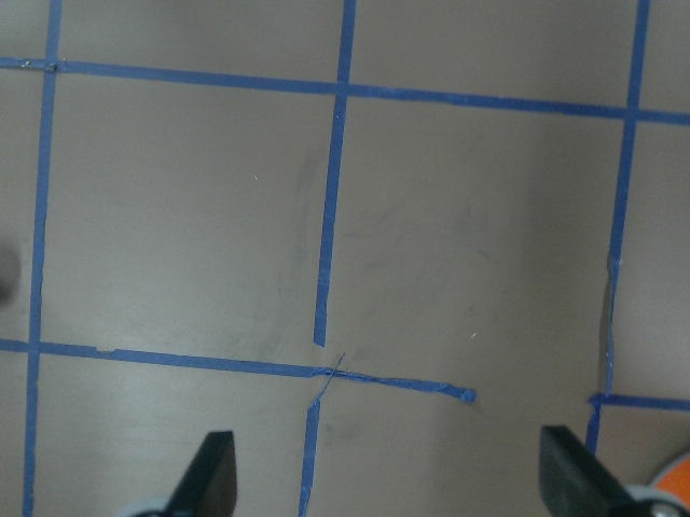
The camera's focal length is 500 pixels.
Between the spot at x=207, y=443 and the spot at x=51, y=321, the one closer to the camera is the spot at x=207, y=443.
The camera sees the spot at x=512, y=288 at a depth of 16.5 inches.
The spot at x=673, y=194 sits 16.2 inches from the camera.
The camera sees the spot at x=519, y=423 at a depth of 16.7 inches.
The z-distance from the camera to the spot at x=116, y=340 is 16.9 inches.
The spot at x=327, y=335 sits 16.7 inches from the camera.
